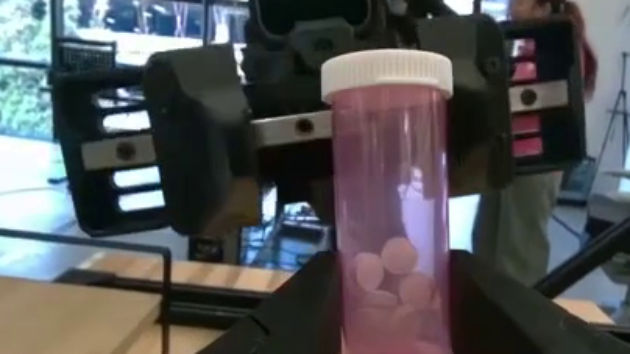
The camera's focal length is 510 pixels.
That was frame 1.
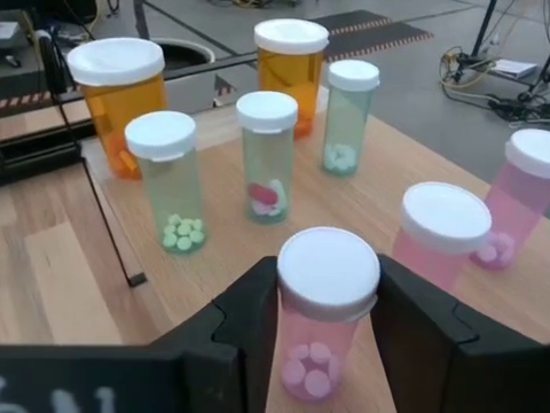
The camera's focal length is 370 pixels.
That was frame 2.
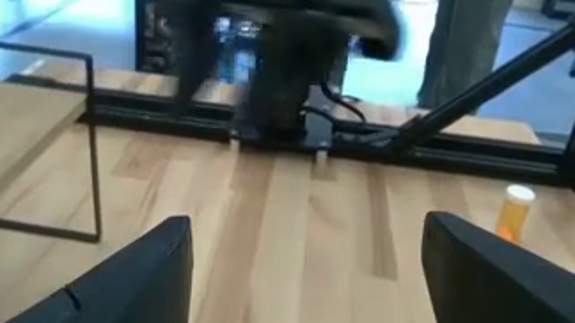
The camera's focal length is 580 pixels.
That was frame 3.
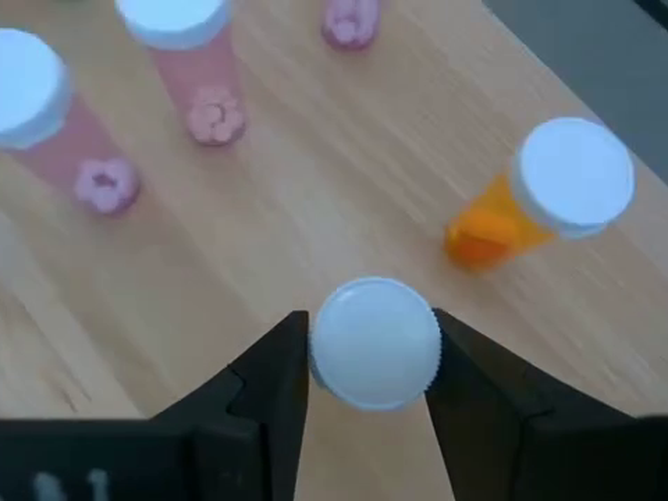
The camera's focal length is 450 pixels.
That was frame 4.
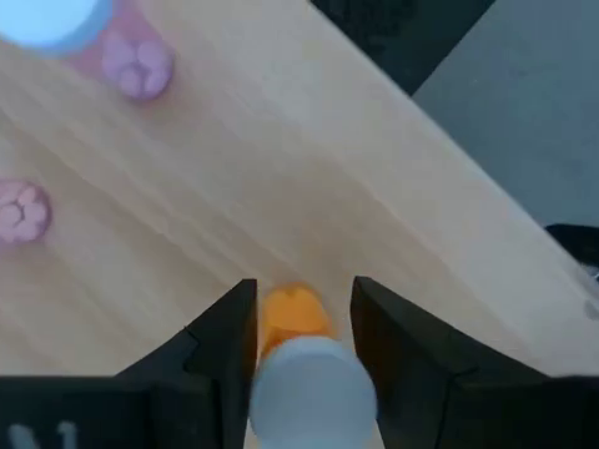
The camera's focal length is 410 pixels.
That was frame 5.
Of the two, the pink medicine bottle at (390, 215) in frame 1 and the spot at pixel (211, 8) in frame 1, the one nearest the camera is the pink medicine bottle at (390, 215) in frame 1.
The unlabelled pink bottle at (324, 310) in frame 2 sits 0.09 metres from the camera.
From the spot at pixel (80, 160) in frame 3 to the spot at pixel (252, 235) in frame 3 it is 0.23 metres.
